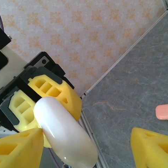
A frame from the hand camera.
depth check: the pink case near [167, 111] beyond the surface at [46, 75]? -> Yes
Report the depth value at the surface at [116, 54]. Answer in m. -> 0.767 m
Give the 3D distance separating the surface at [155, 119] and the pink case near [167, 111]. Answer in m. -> 0.047 m
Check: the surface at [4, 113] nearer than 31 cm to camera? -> Yes
